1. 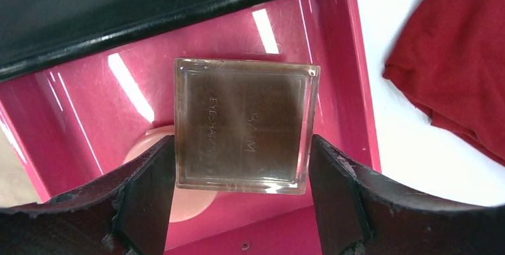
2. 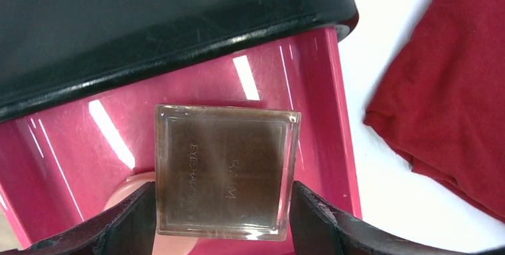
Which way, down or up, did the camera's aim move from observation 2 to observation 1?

Down.

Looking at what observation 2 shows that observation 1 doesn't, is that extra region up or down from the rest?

Up.

